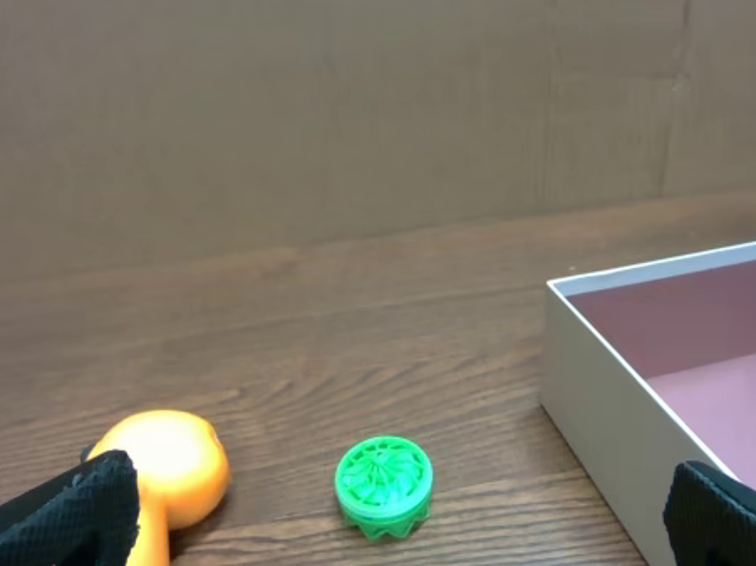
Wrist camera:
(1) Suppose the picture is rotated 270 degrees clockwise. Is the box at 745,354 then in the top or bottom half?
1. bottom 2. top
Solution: 2.
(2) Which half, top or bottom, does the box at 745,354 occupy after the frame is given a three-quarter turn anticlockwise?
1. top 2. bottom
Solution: 2.
